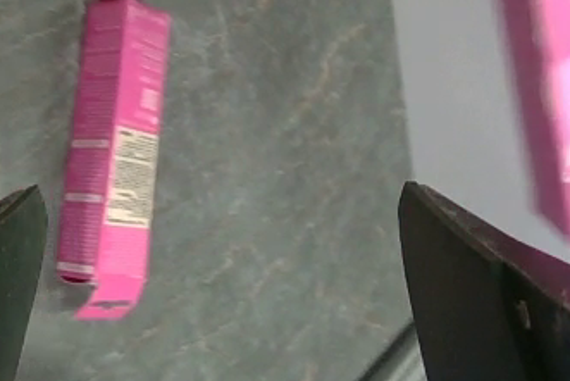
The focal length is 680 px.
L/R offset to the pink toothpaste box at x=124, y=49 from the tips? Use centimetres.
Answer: 5.6 left
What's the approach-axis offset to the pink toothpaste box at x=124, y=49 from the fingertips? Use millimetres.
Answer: 189
